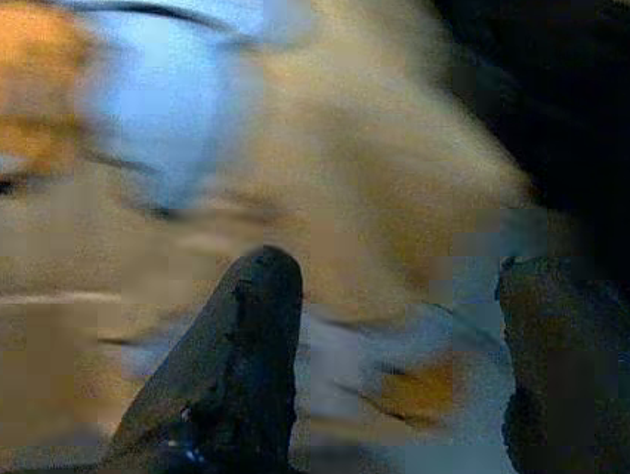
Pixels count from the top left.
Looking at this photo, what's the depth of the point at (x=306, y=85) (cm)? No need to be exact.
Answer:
That's 27 centimeters.
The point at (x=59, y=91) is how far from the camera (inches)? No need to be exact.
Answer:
It's 11 inches away.
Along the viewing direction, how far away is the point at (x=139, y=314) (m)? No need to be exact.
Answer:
Looks like 0.32 meters.
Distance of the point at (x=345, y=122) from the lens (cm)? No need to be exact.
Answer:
Estimated at 28 centimeters.
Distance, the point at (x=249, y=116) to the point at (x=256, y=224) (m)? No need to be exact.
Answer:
The distance is about 0.05 meters.
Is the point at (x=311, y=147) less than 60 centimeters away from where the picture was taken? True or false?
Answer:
True.
